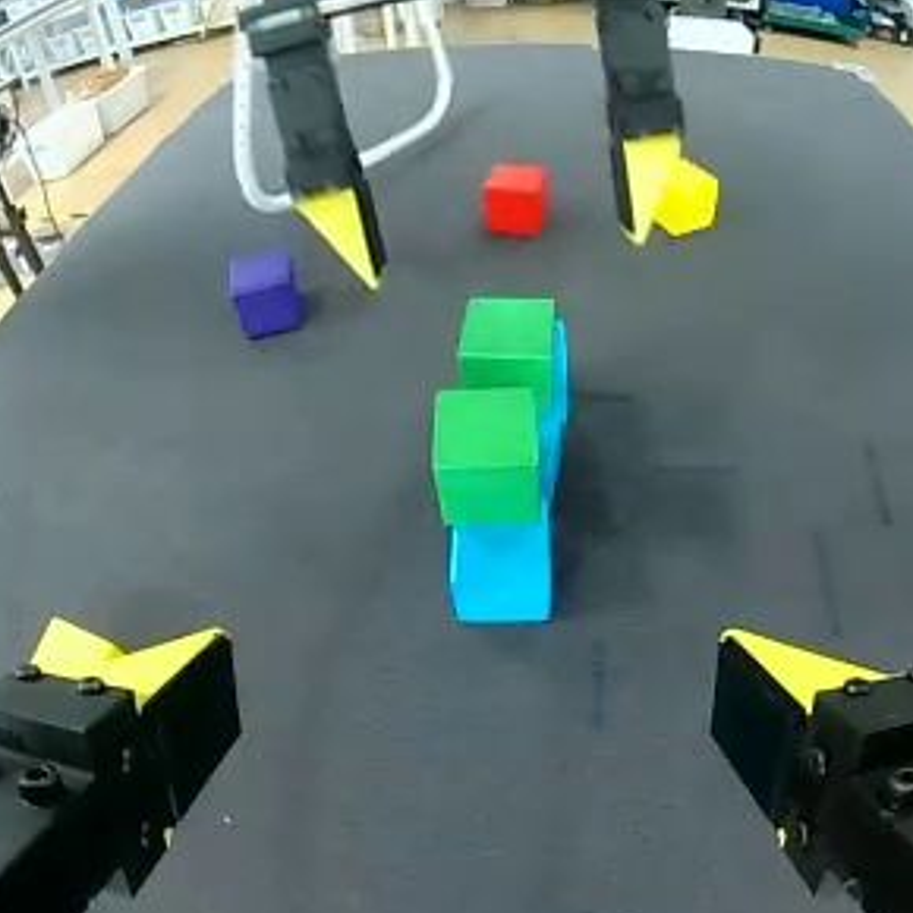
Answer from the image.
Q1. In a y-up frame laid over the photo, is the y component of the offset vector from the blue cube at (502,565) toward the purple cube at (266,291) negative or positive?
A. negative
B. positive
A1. B

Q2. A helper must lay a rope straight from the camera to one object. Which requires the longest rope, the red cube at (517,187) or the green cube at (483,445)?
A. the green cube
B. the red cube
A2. B

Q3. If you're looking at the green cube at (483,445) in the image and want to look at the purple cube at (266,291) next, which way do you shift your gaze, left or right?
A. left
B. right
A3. A

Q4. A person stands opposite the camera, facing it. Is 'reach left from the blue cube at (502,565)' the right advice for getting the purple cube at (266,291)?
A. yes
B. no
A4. B

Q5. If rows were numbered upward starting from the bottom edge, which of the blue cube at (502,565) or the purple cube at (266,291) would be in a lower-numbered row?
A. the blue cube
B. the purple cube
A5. A

